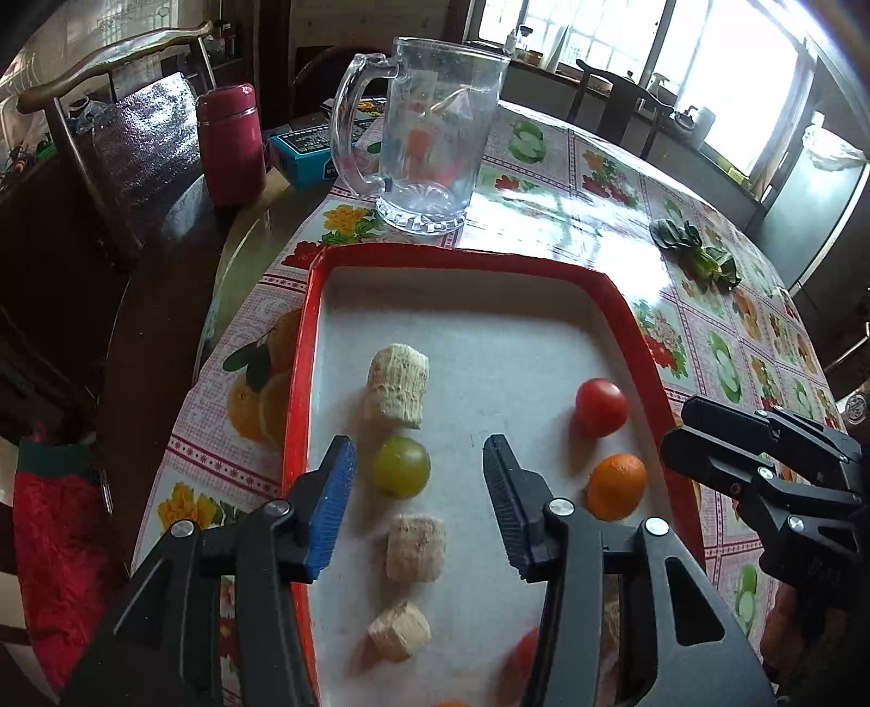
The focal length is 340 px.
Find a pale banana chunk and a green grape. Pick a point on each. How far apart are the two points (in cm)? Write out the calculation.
Pale banana chunk: at (396, 388), depth ~ 14.8 cm
Green grape: at (401, 466), depth ~ 13.3 cm
Difference across the image ~ 3.2 cm
Depth difference = 14.8 - 13.3 = 1.5 cm
Distance = sqrt(difference across the image**2 + depth difference**2) = sqrt(3.2**2 + 1.5**2) = 3.5 cm
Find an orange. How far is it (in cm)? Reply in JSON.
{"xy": [616, 487], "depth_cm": 13.2}
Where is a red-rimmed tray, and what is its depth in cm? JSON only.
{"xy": [305, 348], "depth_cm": 15.3}
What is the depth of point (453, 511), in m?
0.144
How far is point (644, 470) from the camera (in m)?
0.136
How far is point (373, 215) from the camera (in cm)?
26.3
